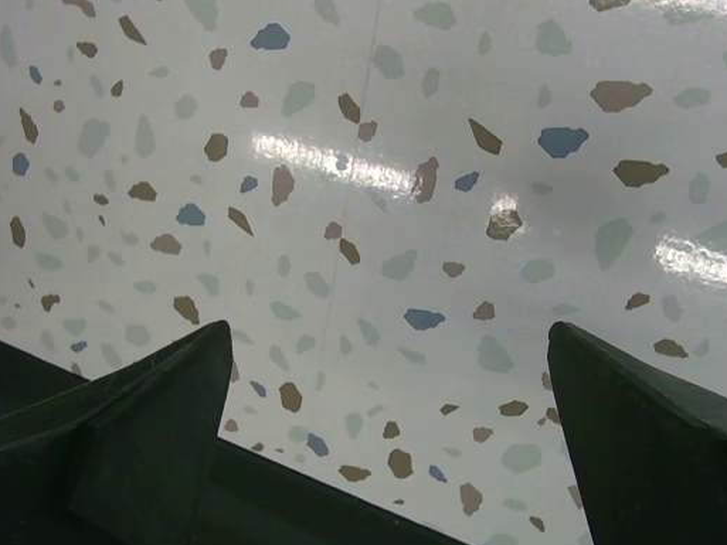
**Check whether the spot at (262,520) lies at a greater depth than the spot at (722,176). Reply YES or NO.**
YES

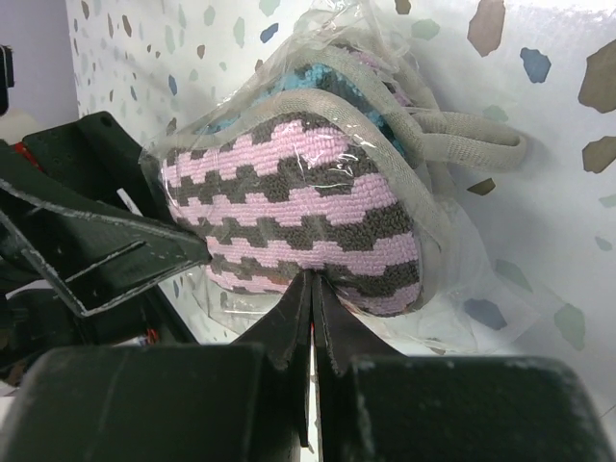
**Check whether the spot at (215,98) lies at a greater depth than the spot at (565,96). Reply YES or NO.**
YES

